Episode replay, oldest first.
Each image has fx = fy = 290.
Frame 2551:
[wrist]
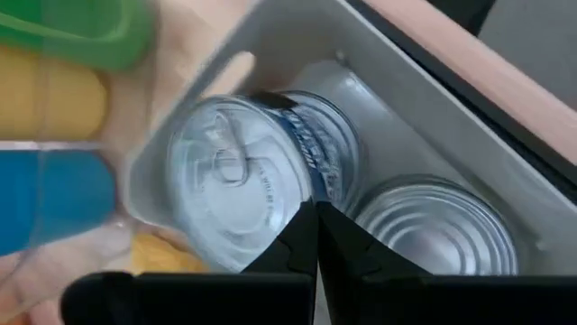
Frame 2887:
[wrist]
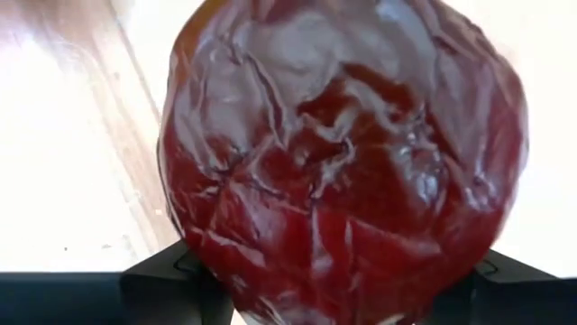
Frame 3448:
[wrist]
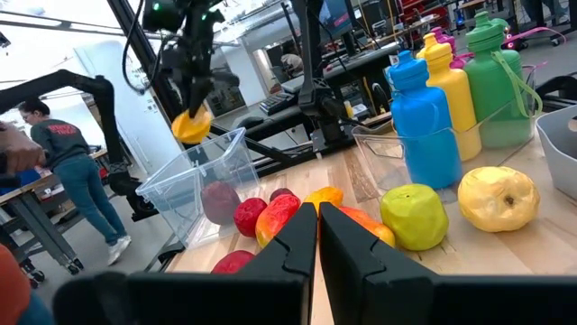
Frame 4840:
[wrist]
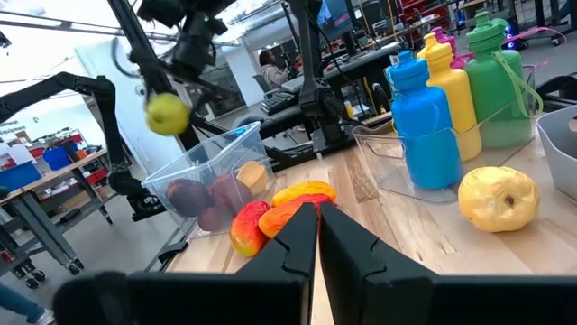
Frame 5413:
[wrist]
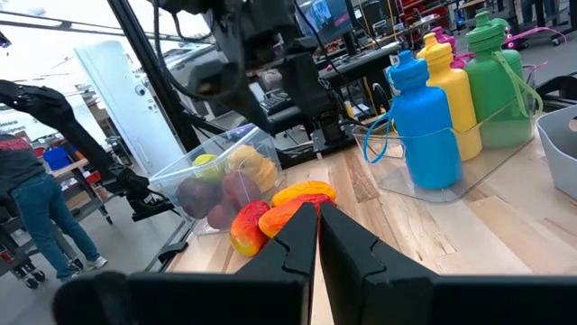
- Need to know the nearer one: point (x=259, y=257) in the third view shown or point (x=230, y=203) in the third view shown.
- Point (x=259, y=257) in the third view shown.
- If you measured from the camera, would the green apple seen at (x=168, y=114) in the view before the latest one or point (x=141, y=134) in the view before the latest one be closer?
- The green apple seen at (x=168, y=114) in the view before the latest one.
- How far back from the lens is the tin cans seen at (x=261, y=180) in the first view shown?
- 116 millimetres.
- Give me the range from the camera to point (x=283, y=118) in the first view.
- 115 millimetres.
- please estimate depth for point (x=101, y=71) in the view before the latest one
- 3638 millimetres.
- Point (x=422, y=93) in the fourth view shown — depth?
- 373 millimetres.
